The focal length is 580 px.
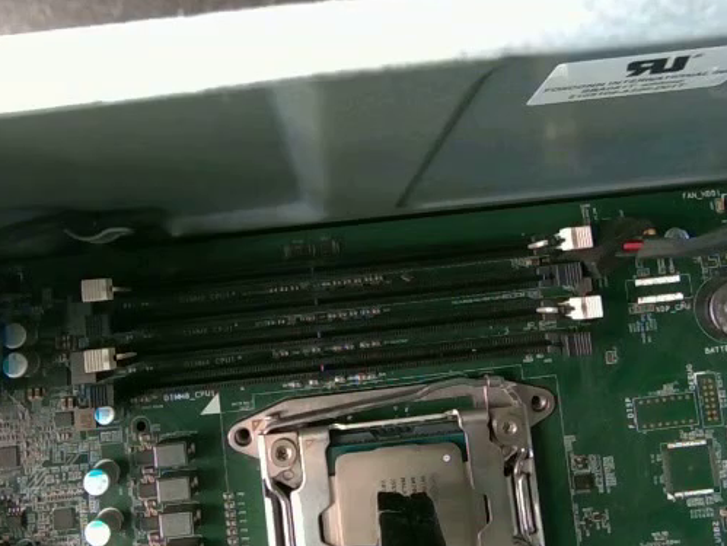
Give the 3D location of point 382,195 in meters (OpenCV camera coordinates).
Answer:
(0.005, -0.020, 0.151)

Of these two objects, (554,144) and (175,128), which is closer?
(175,128)

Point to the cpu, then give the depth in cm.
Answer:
(383, 478), 17.3 cm

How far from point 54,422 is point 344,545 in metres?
0.098

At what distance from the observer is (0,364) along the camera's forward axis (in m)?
0.178

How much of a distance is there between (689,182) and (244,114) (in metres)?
0.160

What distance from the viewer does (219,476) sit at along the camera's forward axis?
180 mm

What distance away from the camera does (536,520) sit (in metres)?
0.179

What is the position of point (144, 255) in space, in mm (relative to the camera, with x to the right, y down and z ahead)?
(-70, -6, 182)

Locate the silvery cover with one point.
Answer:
[510,465]

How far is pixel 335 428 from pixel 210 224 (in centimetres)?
7.5

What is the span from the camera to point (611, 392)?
18.7 cm

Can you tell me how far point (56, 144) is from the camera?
93 mm

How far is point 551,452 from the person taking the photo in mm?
185

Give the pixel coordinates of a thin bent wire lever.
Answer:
(372, 398)

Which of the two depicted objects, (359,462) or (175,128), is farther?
(359,462)

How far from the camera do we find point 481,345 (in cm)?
18.3

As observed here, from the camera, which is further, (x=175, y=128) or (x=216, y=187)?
(x=216, y=187)

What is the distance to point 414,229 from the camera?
186 mm

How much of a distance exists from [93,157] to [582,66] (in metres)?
0.083

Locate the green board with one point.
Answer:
(685, 406)
